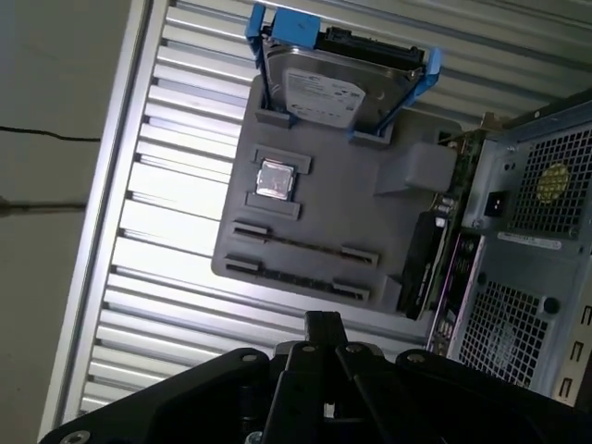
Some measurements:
[request] Does a band rising from the image's bottom edge touch the processor chip seen at <276, 178> before it touches the upright hard drive?
[reply] yes
[request] Which of the processor chip seen at <276, 178> or the upright hard drive survives longer if the picture is cropped downward from its top?
[reply] the processor chip
